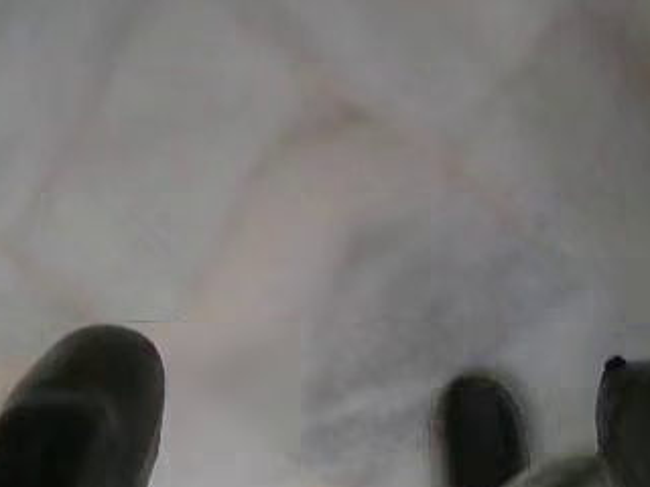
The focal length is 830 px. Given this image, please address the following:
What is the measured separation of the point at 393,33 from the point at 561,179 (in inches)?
6.88

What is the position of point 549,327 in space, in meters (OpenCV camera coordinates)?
(0.172, 0.066, 0.631)

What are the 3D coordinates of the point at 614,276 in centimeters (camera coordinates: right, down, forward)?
(22.1, 2.6, 63.0)

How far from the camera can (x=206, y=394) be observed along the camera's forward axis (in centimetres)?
64.5

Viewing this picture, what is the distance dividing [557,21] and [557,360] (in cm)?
26.3

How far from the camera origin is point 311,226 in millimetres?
651

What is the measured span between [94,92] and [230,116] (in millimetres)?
118

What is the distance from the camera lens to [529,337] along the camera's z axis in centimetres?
63.1

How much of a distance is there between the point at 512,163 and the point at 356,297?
160mm

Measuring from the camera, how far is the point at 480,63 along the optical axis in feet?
2.13

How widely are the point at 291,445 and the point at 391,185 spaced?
21.9 centimetres

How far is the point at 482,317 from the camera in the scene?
635mm

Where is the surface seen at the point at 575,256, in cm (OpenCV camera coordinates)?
(19.2, 1.1, 63.3)

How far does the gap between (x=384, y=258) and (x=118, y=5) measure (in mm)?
307

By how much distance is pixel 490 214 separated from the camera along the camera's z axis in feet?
2.10

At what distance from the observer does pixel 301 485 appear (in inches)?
24.93

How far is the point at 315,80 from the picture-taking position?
0.66m

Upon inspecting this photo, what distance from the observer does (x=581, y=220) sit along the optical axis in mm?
635
